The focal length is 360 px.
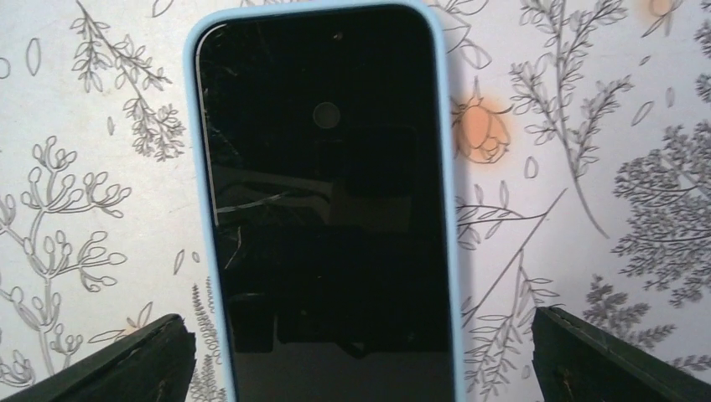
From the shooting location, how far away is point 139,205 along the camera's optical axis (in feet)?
0.392

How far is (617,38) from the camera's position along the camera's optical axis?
0.112m

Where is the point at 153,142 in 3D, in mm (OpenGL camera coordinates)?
(-67, 20, -117)

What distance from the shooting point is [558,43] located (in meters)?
0.112

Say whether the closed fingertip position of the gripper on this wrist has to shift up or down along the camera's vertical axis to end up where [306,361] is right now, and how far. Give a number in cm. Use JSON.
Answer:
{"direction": "down", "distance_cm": 1.7}

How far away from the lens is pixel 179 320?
92mm

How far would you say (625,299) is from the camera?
0.399ft

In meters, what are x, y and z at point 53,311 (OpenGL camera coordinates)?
(-0.106, -0.037, -0.124)

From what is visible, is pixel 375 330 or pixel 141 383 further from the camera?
pixel 375 330

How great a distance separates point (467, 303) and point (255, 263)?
0.235 feet

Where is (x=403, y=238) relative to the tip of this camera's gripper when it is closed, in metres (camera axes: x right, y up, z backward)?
(0.012, 0.023, -0.015)

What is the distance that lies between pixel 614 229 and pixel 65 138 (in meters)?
0.184

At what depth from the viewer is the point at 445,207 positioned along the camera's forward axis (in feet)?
0.358

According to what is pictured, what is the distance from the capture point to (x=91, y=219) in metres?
0.120

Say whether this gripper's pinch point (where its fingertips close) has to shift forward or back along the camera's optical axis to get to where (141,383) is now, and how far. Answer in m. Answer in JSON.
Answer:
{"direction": "back", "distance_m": 0.019}

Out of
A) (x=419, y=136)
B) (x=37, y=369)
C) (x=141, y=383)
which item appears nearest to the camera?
(x=141, y=383)

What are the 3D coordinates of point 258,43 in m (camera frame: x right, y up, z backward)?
(-0.028, 0.046, -0.102)

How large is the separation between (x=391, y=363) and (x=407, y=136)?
0.073 m

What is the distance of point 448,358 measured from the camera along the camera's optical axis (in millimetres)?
118

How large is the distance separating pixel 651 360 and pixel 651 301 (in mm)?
77

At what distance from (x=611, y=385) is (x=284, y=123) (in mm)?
97

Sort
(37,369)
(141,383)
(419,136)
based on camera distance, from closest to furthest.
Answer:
(141,383), (419,136), (37,369)

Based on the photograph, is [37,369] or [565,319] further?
[37,369]

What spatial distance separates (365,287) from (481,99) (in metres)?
0.070

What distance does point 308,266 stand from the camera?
11.2cm

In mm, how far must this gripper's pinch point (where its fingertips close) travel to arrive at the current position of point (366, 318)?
20
